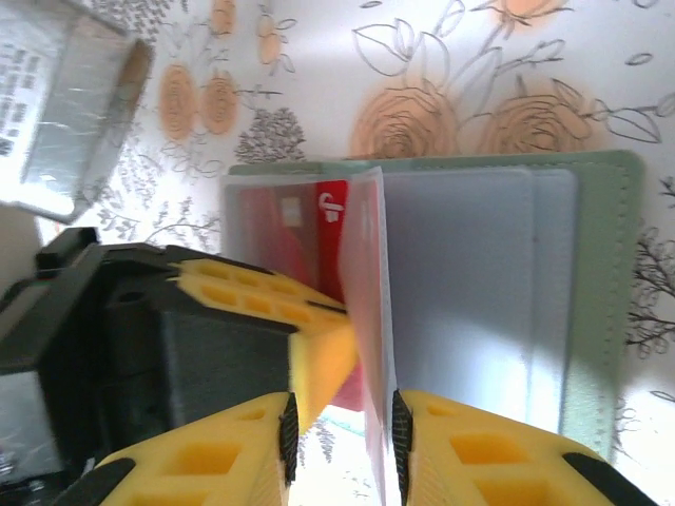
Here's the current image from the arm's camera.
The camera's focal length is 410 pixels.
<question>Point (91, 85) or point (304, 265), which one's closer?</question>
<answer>Point (91, 85) is nearer the lens.</answer>
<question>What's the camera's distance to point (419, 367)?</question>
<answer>I'd estimate 0.136 m.</answer>
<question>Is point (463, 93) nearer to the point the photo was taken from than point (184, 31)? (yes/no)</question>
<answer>Yes.</answer>
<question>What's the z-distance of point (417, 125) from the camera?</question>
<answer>Depth: 0.130 m.</answer>
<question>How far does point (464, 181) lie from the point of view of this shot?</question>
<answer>It's 0.118 m away.</answer>
